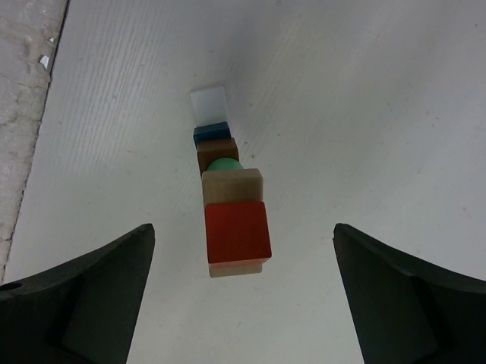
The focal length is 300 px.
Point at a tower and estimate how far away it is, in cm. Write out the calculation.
Location: (229, 193)
Opposite edges: (201, 183), (261, 176)
Span in pixels = √((261 - 201)² + (183 - 176)²) = 60 px
Physical span ≈ 3.0 cm
Distance from the camera = focal length · physical span / span in pixels = 300 · 3.0 / 60 = 15.0 cm
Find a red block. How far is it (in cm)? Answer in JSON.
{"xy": [237, 231], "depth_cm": 14.8}
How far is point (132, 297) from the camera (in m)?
0.12
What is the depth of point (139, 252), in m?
0.13
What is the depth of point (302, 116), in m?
0.29
